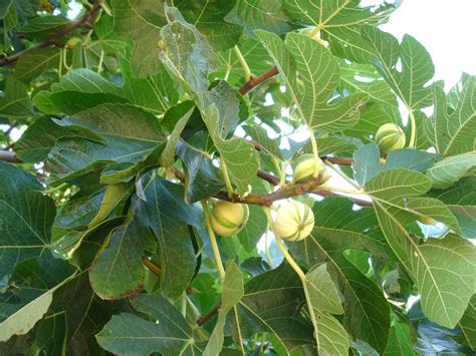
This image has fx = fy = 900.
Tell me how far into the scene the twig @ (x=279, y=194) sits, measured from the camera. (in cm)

80.4 cm

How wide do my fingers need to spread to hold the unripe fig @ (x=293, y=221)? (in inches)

1.4 in

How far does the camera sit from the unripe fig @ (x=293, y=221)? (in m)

0.810 m

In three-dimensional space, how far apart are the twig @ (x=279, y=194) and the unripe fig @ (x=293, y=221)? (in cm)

2.8 cm

